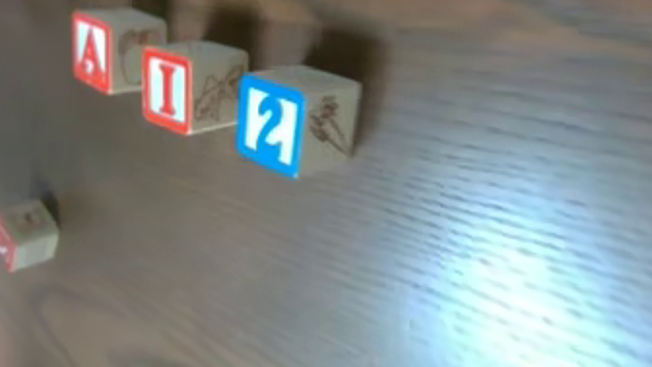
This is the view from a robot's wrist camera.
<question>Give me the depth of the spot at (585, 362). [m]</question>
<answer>Around 0.191 m</answer>
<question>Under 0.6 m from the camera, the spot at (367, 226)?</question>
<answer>Yes</answer>
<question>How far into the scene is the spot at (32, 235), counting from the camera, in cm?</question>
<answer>Around 38.4 cm</answer>
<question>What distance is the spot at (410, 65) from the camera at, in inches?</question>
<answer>Around 8.1 in</answer>
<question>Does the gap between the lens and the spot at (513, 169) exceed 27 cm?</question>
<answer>No</answer>
